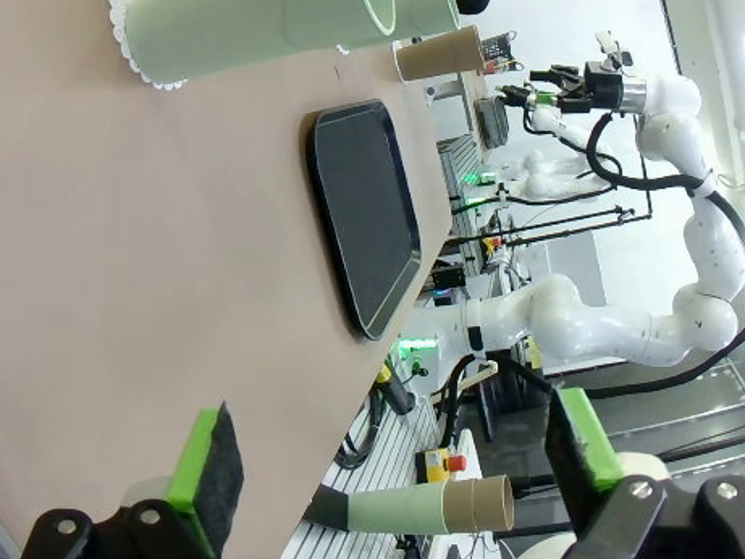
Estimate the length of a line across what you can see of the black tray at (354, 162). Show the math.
Real size ≈ 27.7 cm
Opposite edges: (341, 108), (392, 313)
Apparent size = √((392 − 341)² + (313 − 108)²) = 211 px
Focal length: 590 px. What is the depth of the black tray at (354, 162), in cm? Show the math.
Depth = focal length × real size ÷ apparent size = 590 × 27.7 ÷ 211 = 77.5 cm
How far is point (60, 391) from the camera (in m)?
0.23
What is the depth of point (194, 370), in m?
0.34
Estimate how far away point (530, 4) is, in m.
3.35
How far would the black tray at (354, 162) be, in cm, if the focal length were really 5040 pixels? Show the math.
Depth = focal length × real size ÷ apparent size = 5040 × 27.7 ÷ 211 = 661.6 cm
